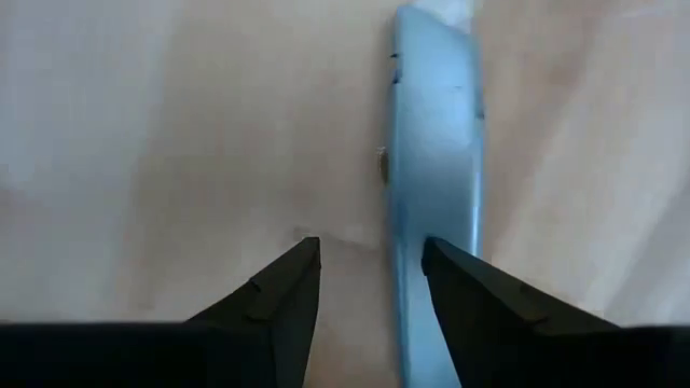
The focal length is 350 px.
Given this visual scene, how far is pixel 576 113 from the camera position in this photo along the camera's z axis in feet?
0.388

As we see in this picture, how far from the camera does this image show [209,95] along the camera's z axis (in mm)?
110

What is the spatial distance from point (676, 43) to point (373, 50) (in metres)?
0.101

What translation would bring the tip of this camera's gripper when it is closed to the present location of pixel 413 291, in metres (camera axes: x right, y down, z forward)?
(0.013, 0.014, 0.010)

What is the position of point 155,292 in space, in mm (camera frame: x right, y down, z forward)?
(-69, 36, 128)

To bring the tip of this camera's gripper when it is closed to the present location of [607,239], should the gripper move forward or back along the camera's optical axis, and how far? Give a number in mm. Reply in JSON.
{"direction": "forward", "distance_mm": 25}

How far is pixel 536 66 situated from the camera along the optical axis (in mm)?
113

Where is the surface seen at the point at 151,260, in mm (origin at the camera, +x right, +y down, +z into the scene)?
(-68, 23, 124)

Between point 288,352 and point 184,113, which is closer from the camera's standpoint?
point 288,352

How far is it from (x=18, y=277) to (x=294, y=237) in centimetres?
9.9

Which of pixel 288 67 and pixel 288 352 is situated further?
pixel 288 67

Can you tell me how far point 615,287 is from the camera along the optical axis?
14.1 centimetres

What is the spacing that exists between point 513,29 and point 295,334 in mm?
110

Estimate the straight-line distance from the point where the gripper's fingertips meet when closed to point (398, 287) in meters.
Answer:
0.020

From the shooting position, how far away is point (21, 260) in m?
0.122

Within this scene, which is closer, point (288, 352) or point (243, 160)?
point (288, 352)

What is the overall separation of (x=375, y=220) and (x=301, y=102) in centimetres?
4.8

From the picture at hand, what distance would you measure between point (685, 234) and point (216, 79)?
7.23 inches

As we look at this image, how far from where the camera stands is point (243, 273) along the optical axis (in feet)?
0.426

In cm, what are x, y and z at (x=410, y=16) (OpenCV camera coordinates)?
(2.0, -5.4, 10.5)

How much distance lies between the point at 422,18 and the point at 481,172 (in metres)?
0.052

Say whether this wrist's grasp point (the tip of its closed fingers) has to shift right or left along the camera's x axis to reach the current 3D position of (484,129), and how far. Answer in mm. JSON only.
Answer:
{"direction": "right", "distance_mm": 38}

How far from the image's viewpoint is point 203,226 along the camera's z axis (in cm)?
12.2

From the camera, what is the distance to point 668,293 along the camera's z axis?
0.471 ft

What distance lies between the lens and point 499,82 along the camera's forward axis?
0.372ft
